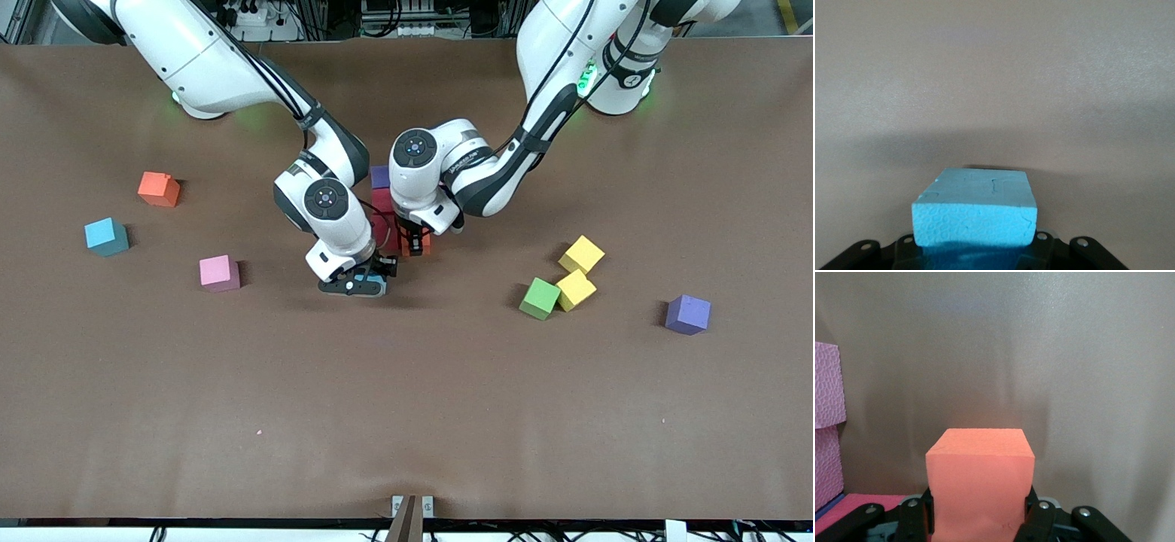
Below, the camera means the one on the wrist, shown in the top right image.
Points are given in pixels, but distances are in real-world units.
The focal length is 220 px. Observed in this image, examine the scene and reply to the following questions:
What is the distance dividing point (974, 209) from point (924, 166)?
9.3 cm

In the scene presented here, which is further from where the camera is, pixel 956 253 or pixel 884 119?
pixel 884 119

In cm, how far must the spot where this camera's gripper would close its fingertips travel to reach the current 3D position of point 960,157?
4.7

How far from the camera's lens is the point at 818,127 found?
18.7 centimetres

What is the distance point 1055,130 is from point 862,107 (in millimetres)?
158

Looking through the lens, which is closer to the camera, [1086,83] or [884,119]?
[1086,83]

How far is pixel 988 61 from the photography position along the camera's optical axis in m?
0.165

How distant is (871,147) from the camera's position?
0.184 meters

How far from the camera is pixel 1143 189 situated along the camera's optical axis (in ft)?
0.535

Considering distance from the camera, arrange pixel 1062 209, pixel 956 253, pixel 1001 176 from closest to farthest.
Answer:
pixel 956 253
pixel 1001 176
pixel 1062 209

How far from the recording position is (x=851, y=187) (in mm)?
190

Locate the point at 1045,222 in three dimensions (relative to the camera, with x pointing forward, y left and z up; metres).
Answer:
(0.174, -0.039, -0.070)

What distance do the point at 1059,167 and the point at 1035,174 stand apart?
1.9 cm

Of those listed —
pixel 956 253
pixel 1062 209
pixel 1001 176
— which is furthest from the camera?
pixel 1062 209

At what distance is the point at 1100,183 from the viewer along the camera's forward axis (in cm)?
16.6

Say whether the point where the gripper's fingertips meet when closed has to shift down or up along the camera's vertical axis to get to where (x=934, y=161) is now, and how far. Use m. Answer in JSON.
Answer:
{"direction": "up", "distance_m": 0.039}

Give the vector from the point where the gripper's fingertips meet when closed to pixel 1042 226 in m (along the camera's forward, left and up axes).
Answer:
(0.011, -0.048, -0.013)

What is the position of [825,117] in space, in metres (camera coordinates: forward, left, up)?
(0.185, 0.147, 0.016)

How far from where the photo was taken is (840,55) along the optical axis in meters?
0.178

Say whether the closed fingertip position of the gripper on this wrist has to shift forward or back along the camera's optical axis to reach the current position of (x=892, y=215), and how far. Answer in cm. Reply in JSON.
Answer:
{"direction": "forward", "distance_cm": 2.5}

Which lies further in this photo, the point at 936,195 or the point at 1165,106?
the point at 1165,106

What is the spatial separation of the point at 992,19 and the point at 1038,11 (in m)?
0.035

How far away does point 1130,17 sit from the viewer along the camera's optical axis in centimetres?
15.1

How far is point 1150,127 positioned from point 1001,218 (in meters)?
0.131

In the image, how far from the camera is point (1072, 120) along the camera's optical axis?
16.3 centimetres

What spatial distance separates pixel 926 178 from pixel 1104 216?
14.6cm

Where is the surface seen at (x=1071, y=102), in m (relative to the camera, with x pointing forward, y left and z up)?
(0.162, -0.056, 0.025)
